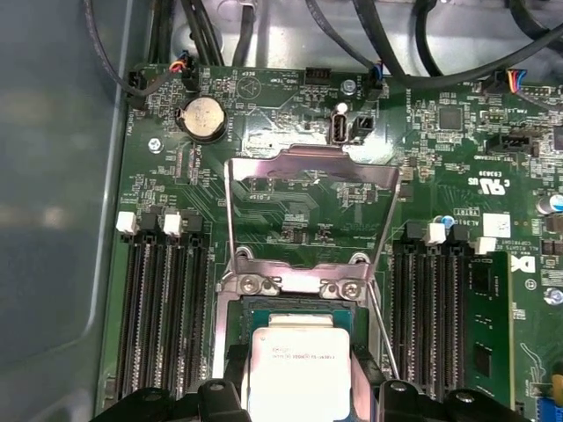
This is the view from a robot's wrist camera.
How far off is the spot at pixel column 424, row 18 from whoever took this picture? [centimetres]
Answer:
I'd estimate 18.7 cm.
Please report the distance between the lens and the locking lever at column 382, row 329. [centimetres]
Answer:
It's roughly 16.0 cm from the lens.
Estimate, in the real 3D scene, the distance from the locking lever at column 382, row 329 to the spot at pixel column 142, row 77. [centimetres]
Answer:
About 16.6 cm, straight-line.
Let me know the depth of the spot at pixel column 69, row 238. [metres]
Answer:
Approximately 0.137 m.
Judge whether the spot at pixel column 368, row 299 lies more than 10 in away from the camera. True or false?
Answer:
False
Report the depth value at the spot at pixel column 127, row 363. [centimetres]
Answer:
Maybe 15.8 cm.
